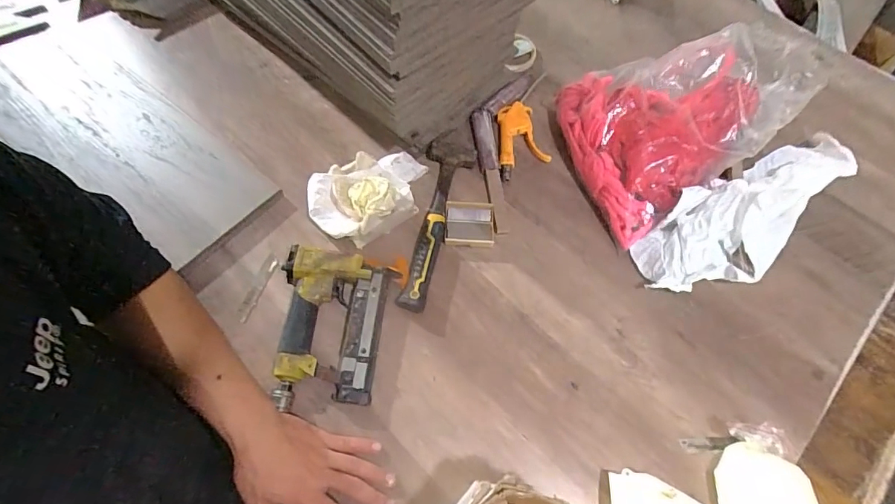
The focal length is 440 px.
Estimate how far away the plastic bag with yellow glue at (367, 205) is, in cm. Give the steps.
Edge pixels: (307, 208), (418, 209)
Real span parallel to the image plane ≈ 16.0 cm
Span in the image = √((418 - 307)² + (209 - 208)²) = 111 px
Distance from the camera = focal length × real span / span in the image = 440 × 16.0 / 111 = 63.4 cm
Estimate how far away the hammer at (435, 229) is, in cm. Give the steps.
Edge pixels: (456, 128), (418, 312)
Real span parallel to the image plane ≈ 27.4 cm
Span in the image = √((456 - 418)² + (312 - 128)²) = 188 px
Distance from the camera = focal length × real span / span in the image = 440 × 27.4 / 188 = 64.1 cm
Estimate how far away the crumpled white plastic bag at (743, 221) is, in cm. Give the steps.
Edge pixels: (819, 132), (672, 291)
Real span parallel to the image plane ≈ 31.7 cm
Span in the image = √((819 - 672)² + (291 - 132)²) = 217 px
Distance from the camera = focal length × real span / span in the image = 440 × 31.7 / 217 = 64.3 cm
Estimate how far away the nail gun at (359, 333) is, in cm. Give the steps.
Edge pixels: (338, 251), (338, 402)
Real span parallel to the image plane ≈ 19.2 cm
Span in the image = 402 - 251 = 151 px
Distance from the camera = focal length × real span / span in the image = 440 × 19.2 / 151 = 55.9 cm
